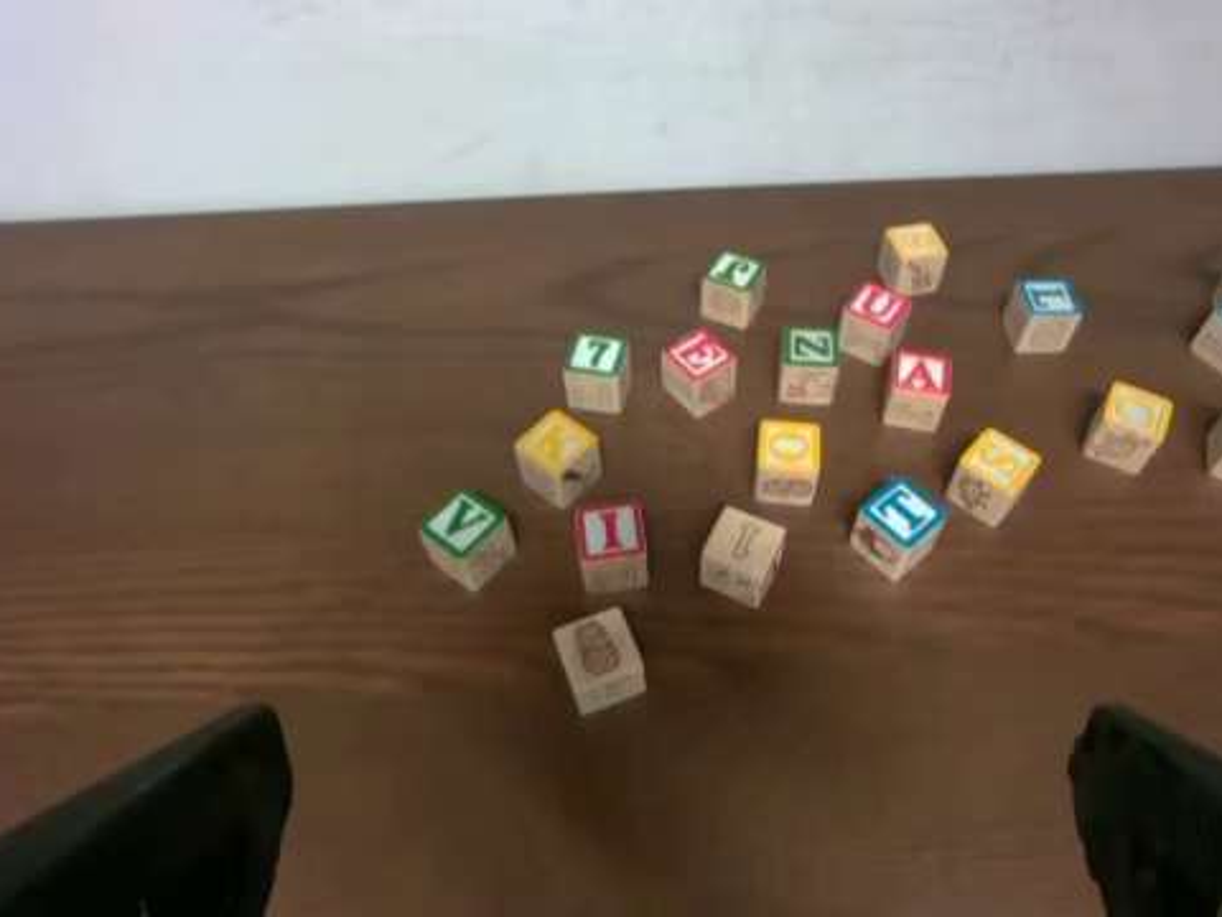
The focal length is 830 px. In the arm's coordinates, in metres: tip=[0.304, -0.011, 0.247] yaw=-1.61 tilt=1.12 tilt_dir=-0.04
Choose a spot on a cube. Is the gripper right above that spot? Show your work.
Cube: at (902, 513)
Where the gripper would land: below the picture
Error right in the picture ≈ 0.107 m
Error up in the picture ≈ 0.184 m
Picture right, in the arm's axes = (cos(yaw), sin(yaw)) = (cos(-1.61), sin(-1.61)) = (-0.039, -0.999)
Picture up, in the arm's axes = (-sin(yaw), cos(yaw)) = (0.999, -0.039)
Move = error right × picture right + error up × picture up = 0.107 × (-0.039, -0.999) + 0.184 × (0.999, -0.039) = (0.180, -0.114) m
Goal = tip + move = (0.304, -0.011) + (0.180, -0.114) = (0.484, -0.125) m
Length of the move = √(0.180² + (-0.114)²) = 0.213 m
Lined up (within 0.02 m)? 0.213 ≥ 0.02, so no
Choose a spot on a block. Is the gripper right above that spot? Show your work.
Block: at (467, 536)
Where the gripper would land: below the picture
Error right in the picture ≈ -0.092 m
Error up in the picture ≈ 0.171 m
Picture right, in the arm's axes = (cos(yaw), sin(yaw)) = (cos(-1.61), sin(-1.61)) = (-0.039, -0.999)
Picture up, in the arm's axes = (-sin(yaw), cos(yaw)) = (0.999, -0.039)
Move = error right × picture right + error up × picture up = -0.092 × (-0.039, -0.999) + 0.171 × (0.999, -0.039) = (0.174, 0.085) m
Goal = tip + move = (0.304, -0.011) + (0.174, 0.085) = (0.478, 0.074) m
Length of the move = √(0.174² + 0.085²) = 0.194 m
Lined up (within 0.02 m)? 0.194 ≥ 0.02, so no
